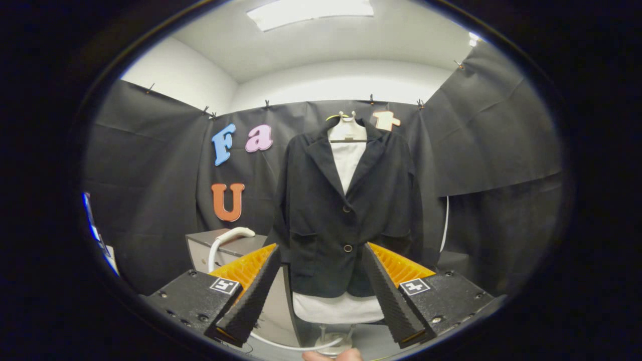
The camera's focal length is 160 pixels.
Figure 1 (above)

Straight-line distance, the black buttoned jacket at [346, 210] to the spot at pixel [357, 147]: 0.23 meters.
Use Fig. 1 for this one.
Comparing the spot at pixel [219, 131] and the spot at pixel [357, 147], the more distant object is the spot at pixel [219, 131].
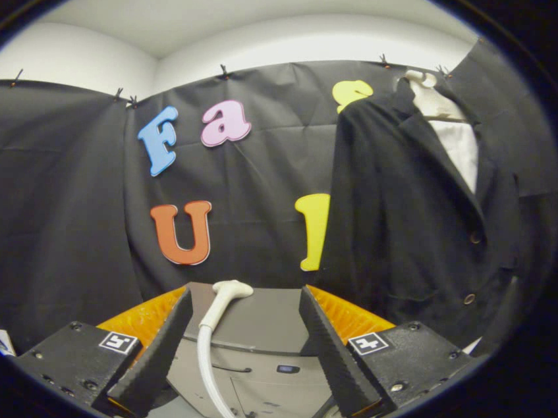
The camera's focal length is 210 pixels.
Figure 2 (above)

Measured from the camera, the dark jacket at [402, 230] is 0.27 meters away.
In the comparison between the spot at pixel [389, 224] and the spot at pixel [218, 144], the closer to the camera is the spot at pixel [389, 224].
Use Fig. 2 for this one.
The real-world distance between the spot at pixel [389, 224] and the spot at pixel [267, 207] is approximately 0.52 meters.
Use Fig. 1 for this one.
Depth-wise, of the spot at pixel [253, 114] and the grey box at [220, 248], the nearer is the grey box at [220, 248].
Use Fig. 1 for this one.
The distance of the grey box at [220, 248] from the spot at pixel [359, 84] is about 1.96 meters.
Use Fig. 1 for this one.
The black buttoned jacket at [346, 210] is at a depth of 0.42 meters.
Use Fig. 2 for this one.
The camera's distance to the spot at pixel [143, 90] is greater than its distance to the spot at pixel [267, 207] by 0.23 meters.
